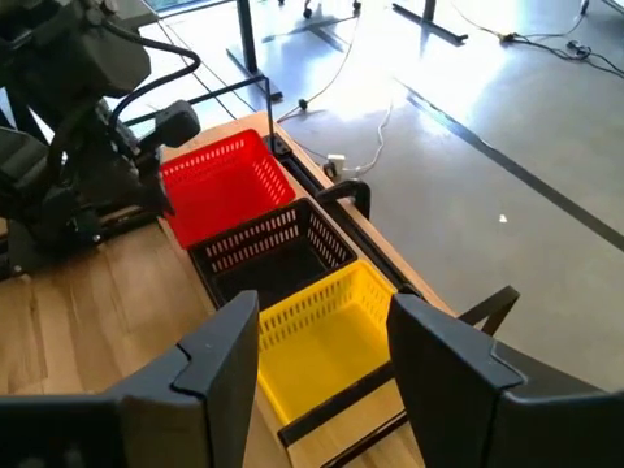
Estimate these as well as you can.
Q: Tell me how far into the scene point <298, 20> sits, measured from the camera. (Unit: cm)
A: About 334.1 cm from the camera.
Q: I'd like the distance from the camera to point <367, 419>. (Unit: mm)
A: The depth is 404 mm.
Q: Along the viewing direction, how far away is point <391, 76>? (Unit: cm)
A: 273.1 cm from the camera.
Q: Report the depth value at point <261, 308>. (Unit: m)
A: Depth: 0.503 m.
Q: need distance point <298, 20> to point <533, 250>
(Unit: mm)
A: Straight line: 2596 mm.
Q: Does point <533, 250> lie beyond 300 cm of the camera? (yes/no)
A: no
